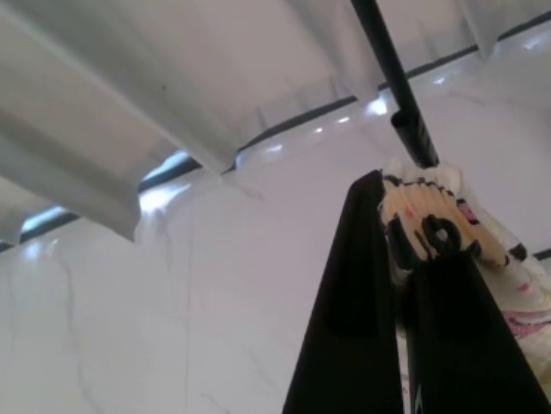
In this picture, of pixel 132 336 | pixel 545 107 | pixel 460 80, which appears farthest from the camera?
pixel 132 336

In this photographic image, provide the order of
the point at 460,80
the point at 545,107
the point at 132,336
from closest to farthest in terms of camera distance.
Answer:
1. the point at 545,107
2. the point at 460,80
3. the point at 132,336

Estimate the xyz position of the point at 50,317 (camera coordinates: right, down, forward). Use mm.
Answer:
(-780, 387, 1834)

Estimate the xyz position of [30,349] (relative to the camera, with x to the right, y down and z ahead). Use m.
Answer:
(-0.837, 0.493, 1.812)

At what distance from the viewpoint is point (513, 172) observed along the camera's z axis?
119.6 centimetres

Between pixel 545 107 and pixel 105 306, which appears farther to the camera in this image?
pixel 105 306

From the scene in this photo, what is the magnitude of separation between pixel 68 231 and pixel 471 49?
1.61 metres

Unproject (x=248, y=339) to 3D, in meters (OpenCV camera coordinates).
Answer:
(-0.069, 0.370, 1.384)

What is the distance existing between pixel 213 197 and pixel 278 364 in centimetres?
63.9

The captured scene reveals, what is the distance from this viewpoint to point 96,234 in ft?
6.25

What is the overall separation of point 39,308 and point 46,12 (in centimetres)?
111.0

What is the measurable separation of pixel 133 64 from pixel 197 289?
0.69 meters

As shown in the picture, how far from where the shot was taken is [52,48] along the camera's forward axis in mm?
1240

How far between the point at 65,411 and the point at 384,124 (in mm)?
1329

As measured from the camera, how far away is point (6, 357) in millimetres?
1858

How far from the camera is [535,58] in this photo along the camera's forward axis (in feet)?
4.29

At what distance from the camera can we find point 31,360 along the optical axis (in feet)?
5.86

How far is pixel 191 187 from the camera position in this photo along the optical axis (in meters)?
1.77

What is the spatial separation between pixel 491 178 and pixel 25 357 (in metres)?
1.65

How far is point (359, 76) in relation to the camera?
4.802ft

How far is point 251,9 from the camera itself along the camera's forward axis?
1.30m

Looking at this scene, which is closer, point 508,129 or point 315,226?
point 508,129

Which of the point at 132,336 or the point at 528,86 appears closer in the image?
the point at 528,86
